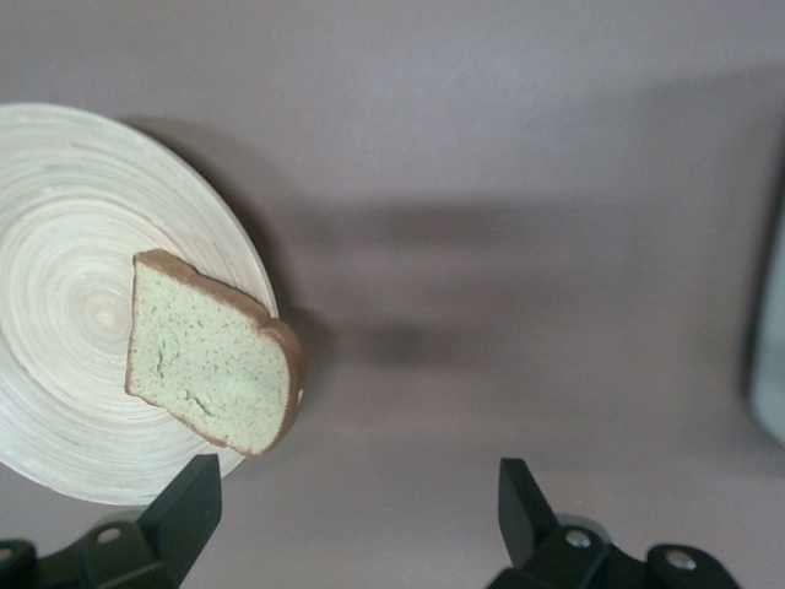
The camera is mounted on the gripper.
Q: what's the forward distance to the plate at (60, 319) from the fingertips along the tool axis
[cm] Use a full sentence.
A: The approach-axis offset between the TCP and the plate at (60, 319) is 21.8 centimeters.
Q: How much lateral travel brings the tool tip in line with the plate at (60, 319) in cm? Use a full sentence.
A: The horizontal offset in the image from the tool tip to the plate at (60, 319) is 25.5 centimeters to the left.
Q: Looking down from my wrist, is the bread at (210, 356) off to my left? (Y/N)
A: Y
Q: Forward gap along the gripper's pointing direction between gripper tips and the bread at (210, 356) in cm? Use a full sentence.
A: The remaining forward travel before the fingers are even with the bread at (210, 356) is 16.6 centimeters.
